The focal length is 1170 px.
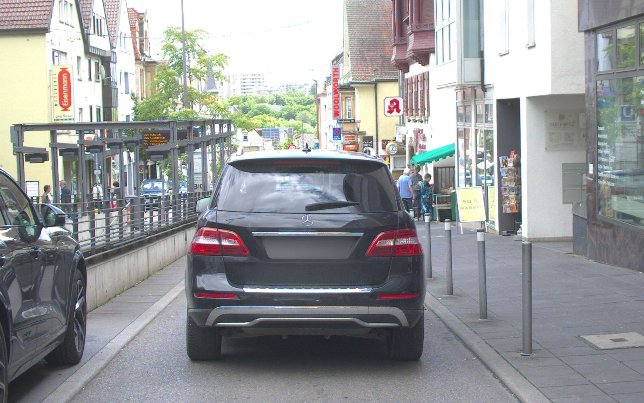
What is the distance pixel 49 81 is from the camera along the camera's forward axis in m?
55.6

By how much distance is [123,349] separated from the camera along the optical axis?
10.2 metres

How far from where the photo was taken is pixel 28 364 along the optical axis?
23.7 feet

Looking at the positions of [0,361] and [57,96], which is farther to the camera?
[57,96]

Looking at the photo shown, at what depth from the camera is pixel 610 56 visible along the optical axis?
17463mm

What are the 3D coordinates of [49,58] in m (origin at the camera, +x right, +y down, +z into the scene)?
(-12.96, -6.73, 55.47)

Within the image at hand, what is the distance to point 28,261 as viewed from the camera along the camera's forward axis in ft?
24.1

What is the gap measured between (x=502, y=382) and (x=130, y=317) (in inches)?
197

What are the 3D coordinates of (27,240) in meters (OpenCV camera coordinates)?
(-1.93, 0.26, 7.67)

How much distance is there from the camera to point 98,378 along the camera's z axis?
8.76 metres

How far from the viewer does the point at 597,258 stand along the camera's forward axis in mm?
18835

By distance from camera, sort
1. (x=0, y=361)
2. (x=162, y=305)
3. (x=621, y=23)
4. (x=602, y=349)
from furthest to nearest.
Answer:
(x=621, y=23) → (x=162, y=305) → (x=602, y=349) → (x=0, y=361)

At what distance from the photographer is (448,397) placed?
8286 mm

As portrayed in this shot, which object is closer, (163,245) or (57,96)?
(163,245)

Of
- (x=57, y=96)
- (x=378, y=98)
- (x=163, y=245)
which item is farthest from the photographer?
(x=378, y=98)

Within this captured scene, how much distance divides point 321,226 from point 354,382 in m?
1.18

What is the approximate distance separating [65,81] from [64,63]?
2247 millimetres

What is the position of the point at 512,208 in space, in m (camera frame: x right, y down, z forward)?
(4.33, 0.17, 26.48)

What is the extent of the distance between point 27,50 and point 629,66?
43.5 meters

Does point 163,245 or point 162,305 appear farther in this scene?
point 163,245

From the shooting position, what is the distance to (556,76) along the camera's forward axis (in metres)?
21.5

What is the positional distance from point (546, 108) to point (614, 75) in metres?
6.36

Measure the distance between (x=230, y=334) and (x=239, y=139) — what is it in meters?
28.1
